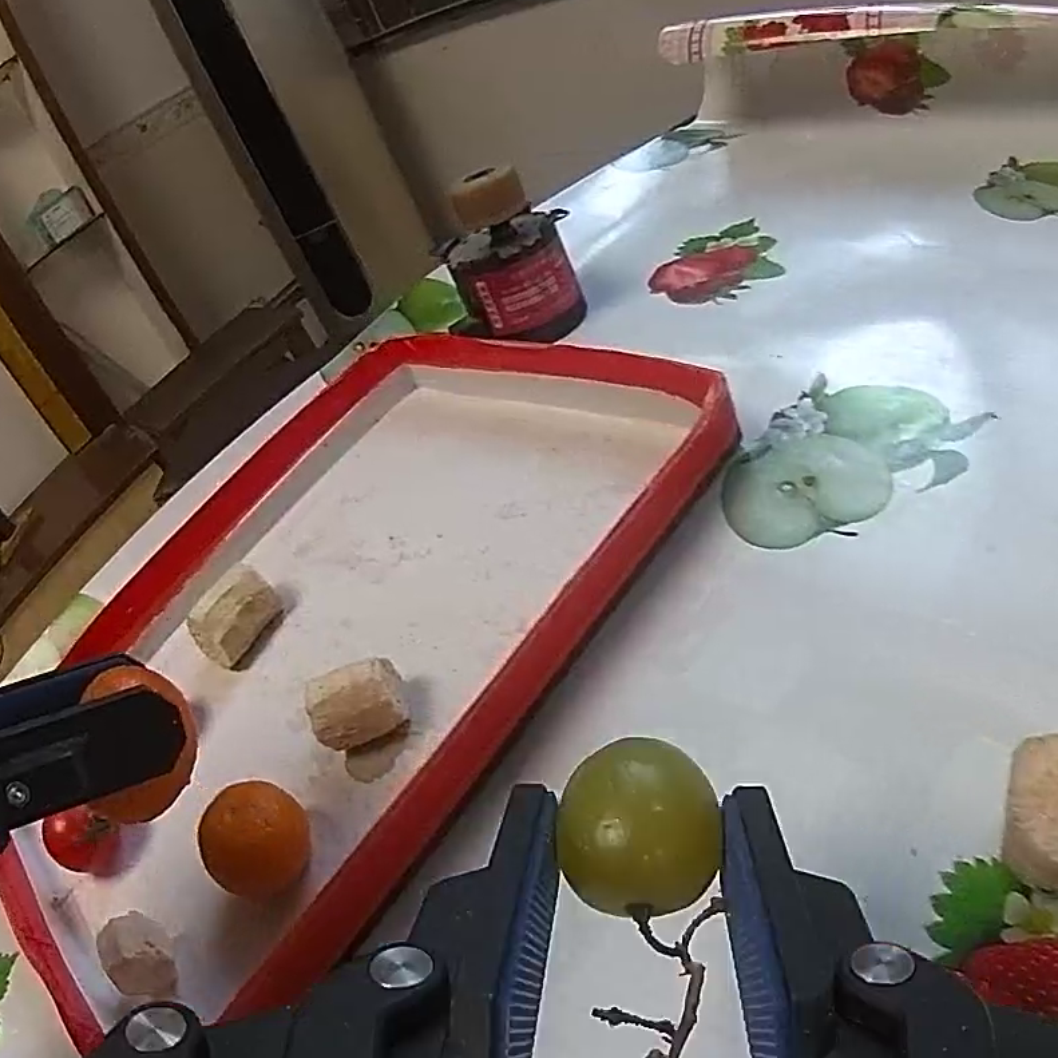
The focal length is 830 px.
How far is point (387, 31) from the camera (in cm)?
160.5
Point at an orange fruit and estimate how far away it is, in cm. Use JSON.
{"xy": [250, 833], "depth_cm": 20.8}
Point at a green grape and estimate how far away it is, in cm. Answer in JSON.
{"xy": [637, 809], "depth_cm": 11.4}
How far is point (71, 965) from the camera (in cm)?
21.5
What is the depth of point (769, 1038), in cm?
7.8
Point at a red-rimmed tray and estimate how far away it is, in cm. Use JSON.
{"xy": [466, 502], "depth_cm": 32.1}
